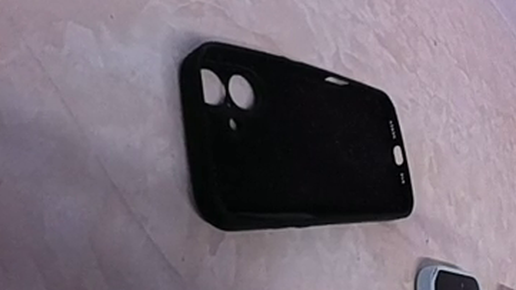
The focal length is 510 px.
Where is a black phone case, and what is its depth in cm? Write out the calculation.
Pixel: (298, 156)
Edges: (289, 59), (303, 226)
Size in pixels = √((303 − 289)² + (226 − 59)²) = 168 px
True size ≈ 7.9 cm
Distance = focal length × true size ÷ size in pixels = 510 × 7.9 ÷ 168 = 24.0 cm
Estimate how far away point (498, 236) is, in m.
0.401
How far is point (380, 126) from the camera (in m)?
0.282
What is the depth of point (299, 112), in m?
0.234
